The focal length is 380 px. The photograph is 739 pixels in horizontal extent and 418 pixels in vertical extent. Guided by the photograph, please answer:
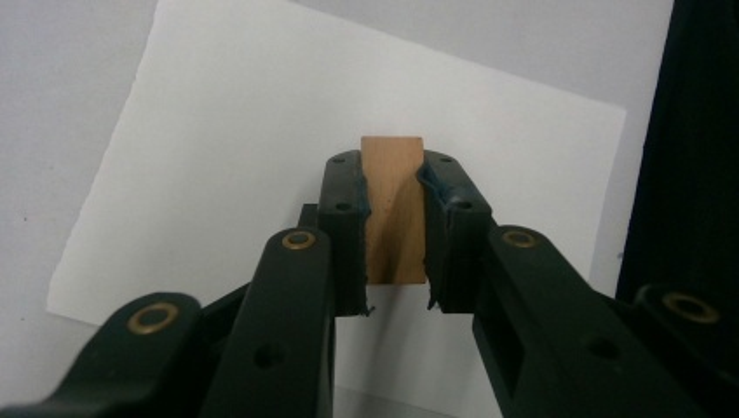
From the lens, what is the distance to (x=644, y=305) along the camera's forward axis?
64 millimetres

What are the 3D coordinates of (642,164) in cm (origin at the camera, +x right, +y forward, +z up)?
(8.8, 12.1, 1.4)

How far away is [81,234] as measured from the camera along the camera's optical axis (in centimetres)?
10.5

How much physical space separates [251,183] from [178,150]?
0.076 ft

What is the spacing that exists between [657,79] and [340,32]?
0.10m

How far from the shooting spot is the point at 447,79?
0.12m

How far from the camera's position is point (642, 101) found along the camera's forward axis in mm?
121

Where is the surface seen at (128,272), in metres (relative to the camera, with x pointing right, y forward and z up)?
(-0.067, 0.105, -0.018)

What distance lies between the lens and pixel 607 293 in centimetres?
11.5

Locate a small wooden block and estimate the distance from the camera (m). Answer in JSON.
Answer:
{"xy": [394, 209], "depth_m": 0.100}

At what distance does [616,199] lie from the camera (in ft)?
0.39

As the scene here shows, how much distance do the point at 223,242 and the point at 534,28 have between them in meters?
0.12

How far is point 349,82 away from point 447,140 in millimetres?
34

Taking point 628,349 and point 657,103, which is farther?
point 657,103

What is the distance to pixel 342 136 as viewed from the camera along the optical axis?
0.11m

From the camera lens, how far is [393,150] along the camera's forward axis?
0.10 metres

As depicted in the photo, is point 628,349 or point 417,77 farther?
point 417,77

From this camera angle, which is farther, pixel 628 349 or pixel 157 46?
pixel 157 46
